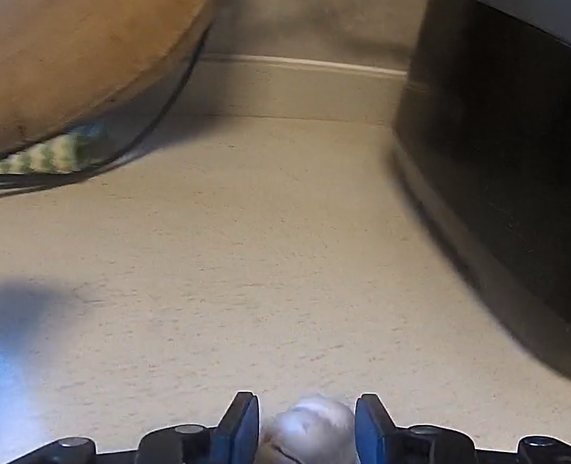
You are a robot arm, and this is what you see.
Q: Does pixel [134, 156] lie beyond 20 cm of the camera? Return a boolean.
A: True
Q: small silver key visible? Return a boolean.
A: False
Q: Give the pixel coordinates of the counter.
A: [192, 262]
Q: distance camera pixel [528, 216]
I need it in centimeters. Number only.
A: 26.1
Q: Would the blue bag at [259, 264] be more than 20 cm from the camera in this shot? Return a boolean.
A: Not visible
